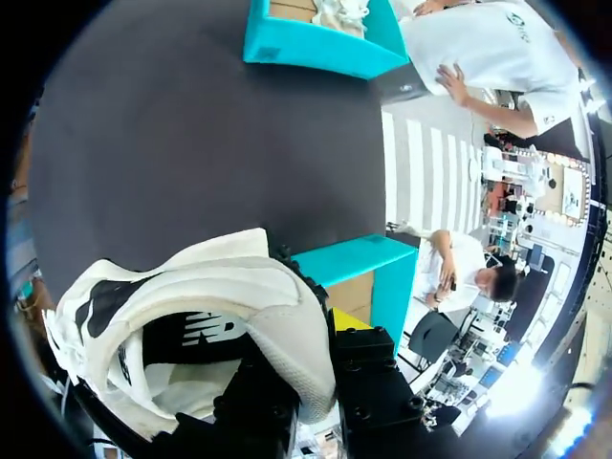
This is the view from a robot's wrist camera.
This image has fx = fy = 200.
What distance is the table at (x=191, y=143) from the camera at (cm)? 26.7 cm
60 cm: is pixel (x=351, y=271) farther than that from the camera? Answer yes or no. no
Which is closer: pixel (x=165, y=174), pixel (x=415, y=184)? pixel (x=165, y=174)
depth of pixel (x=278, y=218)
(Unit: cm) 37.9 cm
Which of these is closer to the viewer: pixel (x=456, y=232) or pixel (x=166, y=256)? pixel (x=166, y=256)
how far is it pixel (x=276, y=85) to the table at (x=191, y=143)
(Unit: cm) 19.3 cm
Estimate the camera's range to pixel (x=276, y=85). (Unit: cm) 30.3 cm
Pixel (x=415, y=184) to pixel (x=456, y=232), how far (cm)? 77.6 cm
